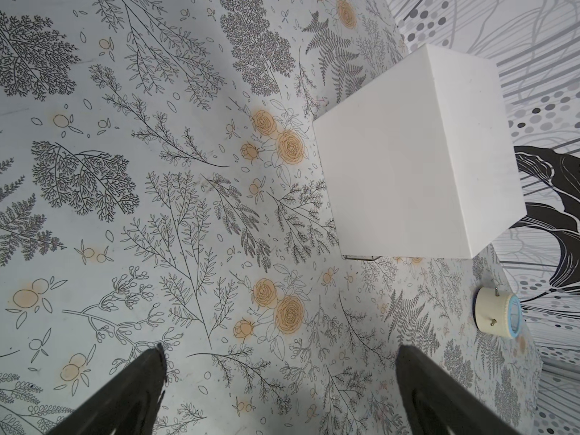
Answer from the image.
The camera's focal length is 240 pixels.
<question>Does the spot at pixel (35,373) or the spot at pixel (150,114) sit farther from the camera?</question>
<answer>the spot at pixel (150,114)</answer>
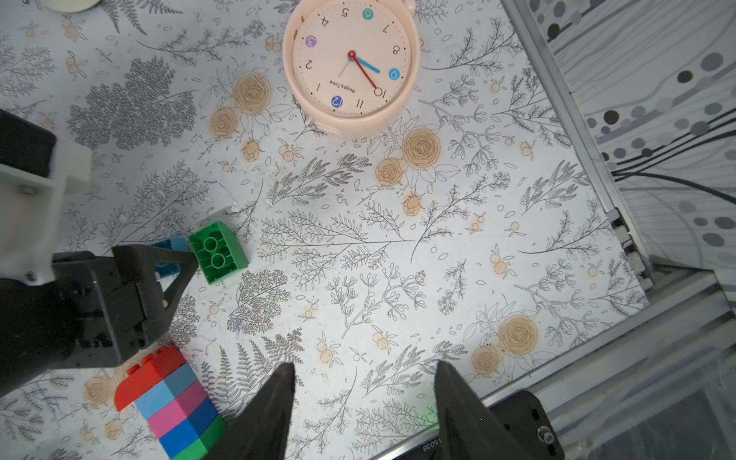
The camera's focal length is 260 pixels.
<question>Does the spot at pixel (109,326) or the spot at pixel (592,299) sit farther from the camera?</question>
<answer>the spot at pixel (592,299)</answer>
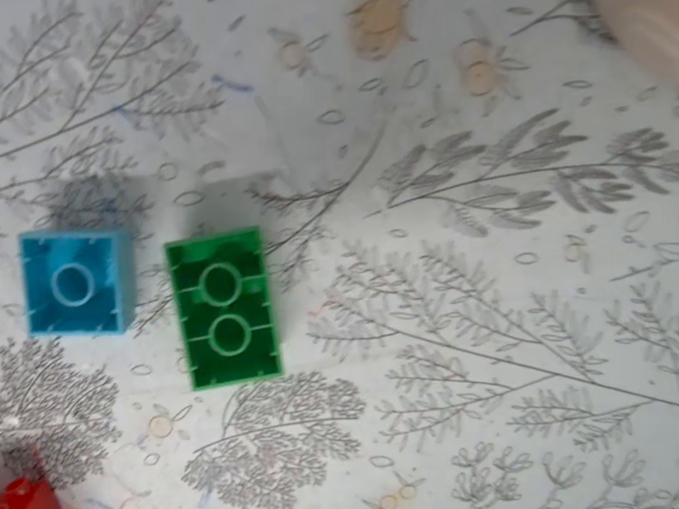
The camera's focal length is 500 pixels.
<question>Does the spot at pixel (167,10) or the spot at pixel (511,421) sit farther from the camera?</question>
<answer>the spot at pixel (511,421)</answer>
